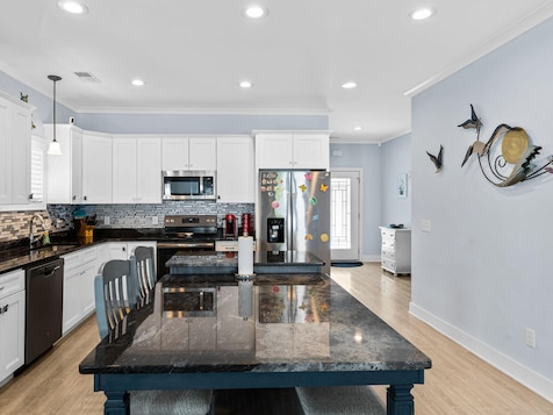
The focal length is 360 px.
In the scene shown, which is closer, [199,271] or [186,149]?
[199,271]

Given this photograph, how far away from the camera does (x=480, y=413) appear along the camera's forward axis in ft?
8.26

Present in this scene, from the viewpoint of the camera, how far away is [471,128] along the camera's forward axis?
3467 mm

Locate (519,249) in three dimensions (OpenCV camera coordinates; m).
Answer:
(1.86, 0.32, 2.96)

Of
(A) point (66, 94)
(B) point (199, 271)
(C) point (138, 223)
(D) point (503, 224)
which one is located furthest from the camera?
(C) point (138, 223)

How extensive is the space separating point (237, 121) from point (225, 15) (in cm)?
264

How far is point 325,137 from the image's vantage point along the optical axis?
504 cm

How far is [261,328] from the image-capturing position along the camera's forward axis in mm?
1527

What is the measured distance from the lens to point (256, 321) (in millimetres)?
1612

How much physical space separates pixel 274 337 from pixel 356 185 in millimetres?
6958

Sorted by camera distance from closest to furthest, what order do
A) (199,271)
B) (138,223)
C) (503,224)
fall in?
(199,271) → (503,224) → (138,223)

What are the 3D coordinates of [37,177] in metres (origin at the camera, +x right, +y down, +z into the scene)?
(-2.58, -0.33, 3.68)

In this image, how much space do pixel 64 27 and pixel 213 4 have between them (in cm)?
122

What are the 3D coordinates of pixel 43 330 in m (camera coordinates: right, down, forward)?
(-2.01, 1.06, 2.98)

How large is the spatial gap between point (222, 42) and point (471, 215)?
273 cm

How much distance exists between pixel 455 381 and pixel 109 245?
3.87m

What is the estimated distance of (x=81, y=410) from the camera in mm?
2336

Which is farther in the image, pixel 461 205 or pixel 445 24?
pixel 461 205

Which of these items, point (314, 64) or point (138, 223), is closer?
point (314, 64)

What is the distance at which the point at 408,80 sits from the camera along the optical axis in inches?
162

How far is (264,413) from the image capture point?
2354 millimetres

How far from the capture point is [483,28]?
2.93m

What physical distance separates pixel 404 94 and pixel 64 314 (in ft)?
14.9
